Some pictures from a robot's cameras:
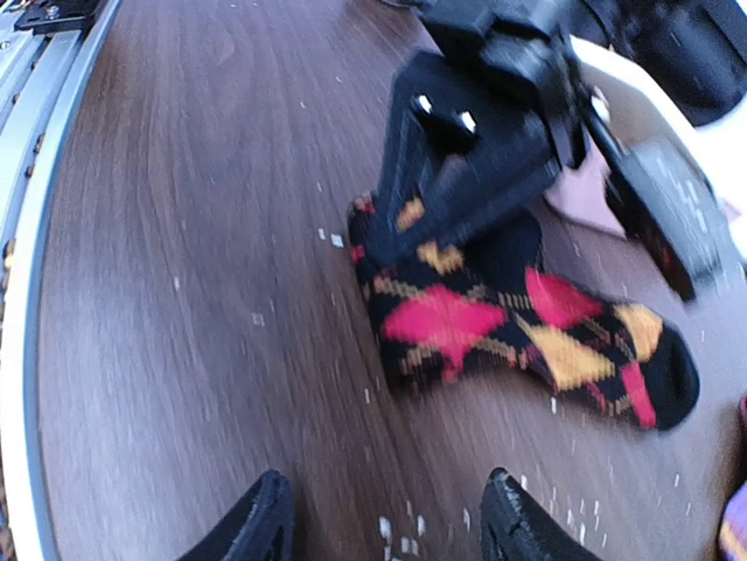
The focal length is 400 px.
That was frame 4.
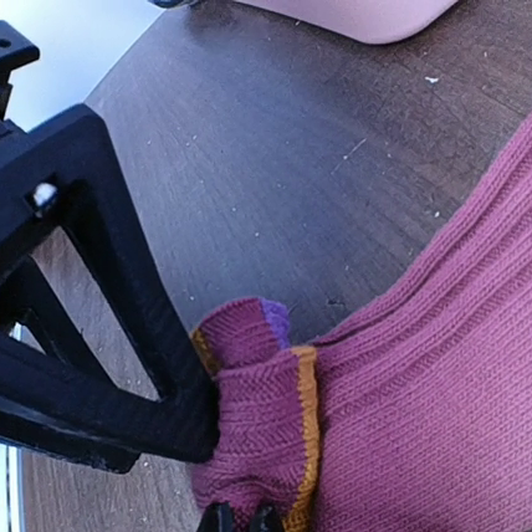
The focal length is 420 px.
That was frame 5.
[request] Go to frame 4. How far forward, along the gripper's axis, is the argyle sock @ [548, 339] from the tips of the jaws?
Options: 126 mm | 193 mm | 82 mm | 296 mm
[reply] 82 mm
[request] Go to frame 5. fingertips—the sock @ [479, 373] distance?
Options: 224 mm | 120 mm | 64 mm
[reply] 64 mm
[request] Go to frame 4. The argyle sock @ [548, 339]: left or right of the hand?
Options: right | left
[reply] right
